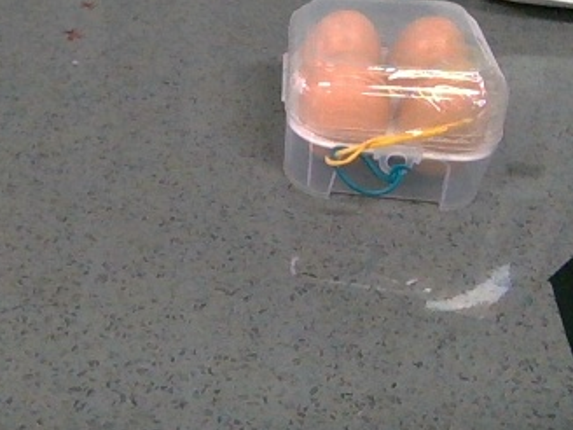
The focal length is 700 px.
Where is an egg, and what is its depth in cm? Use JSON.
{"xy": [341, 95], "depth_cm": 30.9}
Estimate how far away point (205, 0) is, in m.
0.52
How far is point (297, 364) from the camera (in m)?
0.25
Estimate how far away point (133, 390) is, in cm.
23.8
